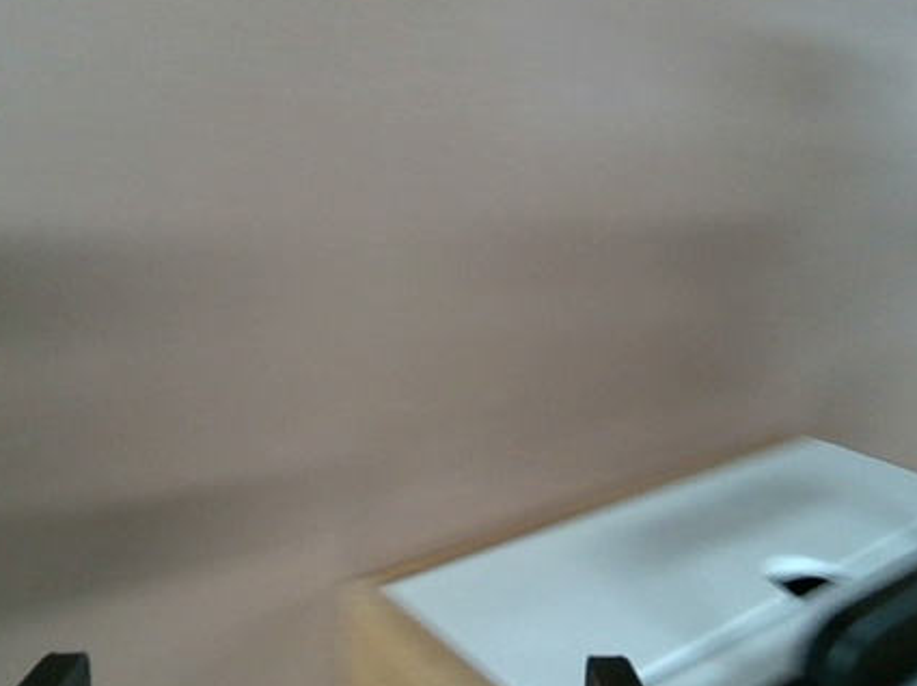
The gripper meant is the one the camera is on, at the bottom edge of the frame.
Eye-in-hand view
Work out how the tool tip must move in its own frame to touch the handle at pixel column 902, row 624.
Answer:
right 18.4 cm, down 3.9 cm, forward 11.5 cm
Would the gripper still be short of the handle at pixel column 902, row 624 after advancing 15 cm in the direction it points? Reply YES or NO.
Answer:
NO
